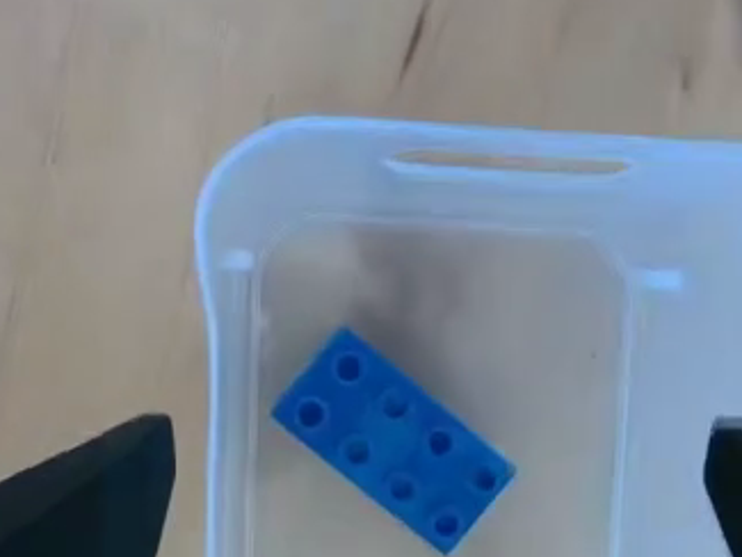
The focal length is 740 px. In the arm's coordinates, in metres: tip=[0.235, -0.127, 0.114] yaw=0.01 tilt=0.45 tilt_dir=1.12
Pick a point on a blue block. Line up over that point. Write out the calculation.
Blue block: pixel (393, 441)
Where the gripper would land: (335, 418)
Offset right in the picture ≈ 0.016 m
Offset up in the picture ≈ -0.006 m
Picture right, in the arm's axes = (cos(yaw), sin(yaw)) = (cos(0.01), sin(0.01)) = (1.000, 0.010)
Picture up, in the arm's axes = (-sin(yaw), cos(yaw)) = (-0.010, 1.000)
Move = offset right × picture right + offset up × picture up = 0.016 × (1.000, 0.010) + (-0.006) × (-0.010, 1.000) = (0.016, -0.006) m
New position = tip + move = (0.235, -0.127) + (0.016, -0.006) = (0.251, -0.133) m
Distance to move = √(0.016² + (-0.006)²) = 0.017 m
Lined up to begin with (within 0.02 m)? 0.017 < 0.02, so yes
